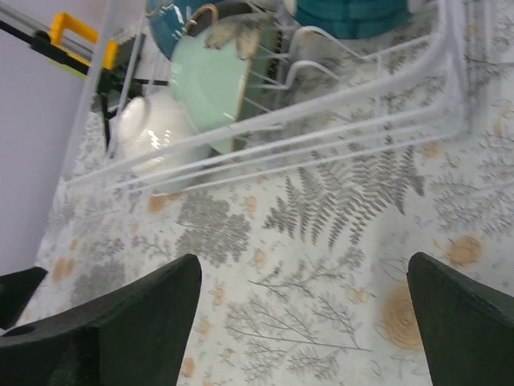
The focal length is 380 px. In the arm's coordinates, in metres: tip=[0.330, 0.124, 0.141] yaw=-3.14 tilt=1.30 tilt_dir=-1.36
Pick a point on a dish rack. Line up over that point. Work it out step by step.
Dish rack: pixel (434, 122)
Spot straight below the gripper: (430, 298)
Error right in the image ~ 0.020 m
Error up in the image ~ 0.128 m
Image right, in the arm's axes = (cos(yaw), sin(yaw)) = (cos(-3.14), sin(-3.14)) = (-1.000, -0.002)
Image up, in the arm's axes = (-sin(yaw), cos(yaw)) = (0.002, -1.000)
Move = error right * image right + error up * image up = 0.020 * (-1.000, -0.002) + 0.128 * (0.002, -1.000) = (-0.020, -0.128) m
Goal = tip + move = (0.330, 0.124) + (-0.020, -0.128) = (0.310, -0.004) m
Distance to move = sqrt((-0.020)**2 + (-0.128)**2) = 0.130 m
Lined up already (within 0.02 m)? 0.130 >= 0.02, so no
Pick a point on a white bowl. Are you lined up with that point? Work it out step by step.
White bowl: pixel (156, 124)
Spot straight below the gripper: (430, 298)
Error right in the image ~ -0.224 m
Error up in the image ~ 0.180 m
Image right, in the arm's axes = (cos(yaw), sin(yaw)) = (cos(-3.14), sin(-3.14)) = (-1.000, -0.002)
Image up, in the arm's axes = (-sin(yaw), cos(yaw)) = (0.002, -1.000)
Move = error right * image right + error up * image up = -0.224 * (-1.000, -0.002) + 0.180 * (0.002, -1.000) = (0.224, -0.180) m
Goal = tip + move = (0.330, 0.124) + (0.224, -0.180) = (0.554, -0.056) m
Distance to move = sqrt(0.224**2 + (-0.180)**2) = 0.287 m
Lined up (within 0.02 m)? 0.287 >= 0.02, so no
